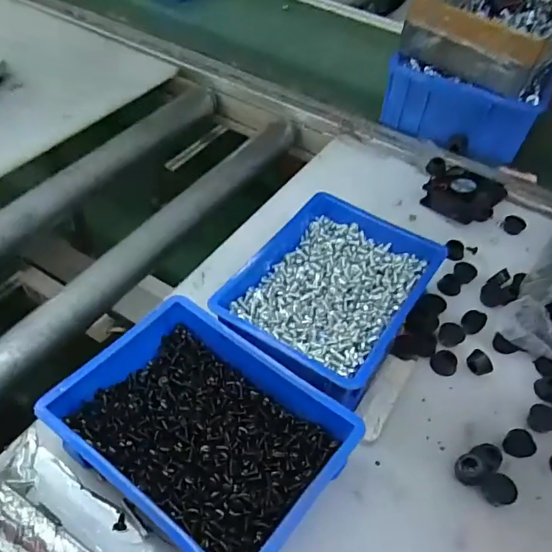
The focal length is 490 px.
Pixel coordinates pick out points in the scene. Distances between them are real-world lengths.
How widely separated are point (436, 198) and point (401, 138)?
14.0cm

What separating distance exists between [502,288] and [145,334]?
0.36 metres

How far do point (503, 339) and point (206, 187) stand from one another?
0.39m

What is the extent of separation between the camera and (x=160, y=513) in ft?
0.96

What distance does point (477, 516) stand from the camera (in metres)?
0.36

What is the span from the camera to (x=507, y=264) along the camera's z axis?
0.53 m

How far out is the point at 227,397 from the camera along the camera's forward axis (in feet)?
1.28

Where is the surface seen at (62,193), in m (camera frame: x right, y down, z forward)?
(-0.270, -0.101, 0.635)

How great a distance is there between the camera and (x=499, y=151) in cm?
66.2

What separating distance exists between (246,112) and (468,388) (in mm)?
550

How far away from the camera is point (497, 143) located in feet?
2.15

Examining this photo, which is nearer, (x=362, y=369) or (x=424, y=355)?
(x=362, y=369)

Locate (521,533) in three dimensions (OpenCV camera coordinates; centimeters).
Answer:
(18.7, 19.6, 35.1)

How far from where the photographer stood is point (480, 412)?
1.388 ft

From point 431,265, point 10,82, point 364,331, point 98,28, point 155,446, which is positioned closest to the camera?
point 155,446

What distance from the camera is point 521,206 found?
24.10 inches

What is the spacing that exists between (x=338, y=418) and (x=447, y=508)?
0.375 ft

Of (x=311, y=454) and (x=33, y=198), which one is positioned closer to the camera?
(x=311, y=454)

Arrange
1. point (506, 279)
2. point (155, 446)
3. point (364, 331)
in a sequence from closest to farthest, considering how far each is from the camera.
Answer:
1. point (155, 446)
2. point (364, 331)
3. point (506, 279)

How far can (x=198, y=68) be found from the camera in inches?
31.25

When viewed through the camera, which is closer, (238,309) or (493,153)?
(238,309)

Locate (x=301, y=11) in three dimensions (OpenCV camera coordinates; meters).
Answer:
(0.046, -0.476, 0.963)

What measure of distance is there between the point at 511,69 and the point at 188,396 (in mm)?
513
